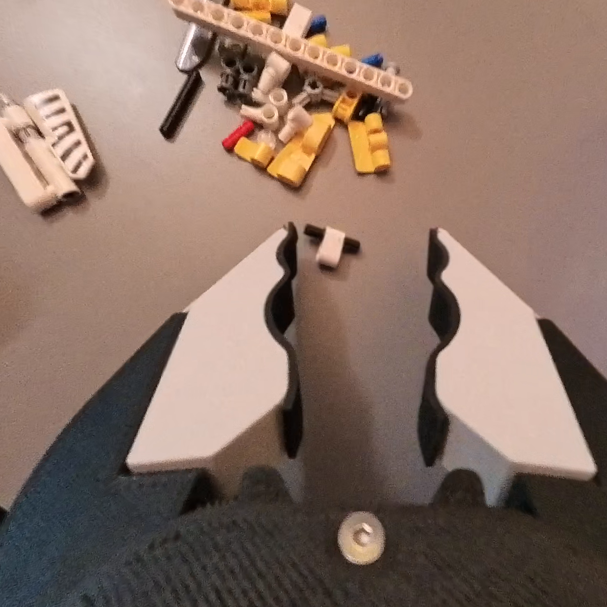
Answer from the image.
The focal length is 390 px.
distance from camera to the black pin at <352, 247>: 162 mm.
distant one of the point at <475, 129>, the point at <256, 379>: The point at <475, 129>.
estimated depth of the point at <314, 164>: 168 mm.
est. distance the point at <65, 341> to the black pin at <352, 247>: 112 mm.
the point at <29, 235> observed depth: 165 mm.
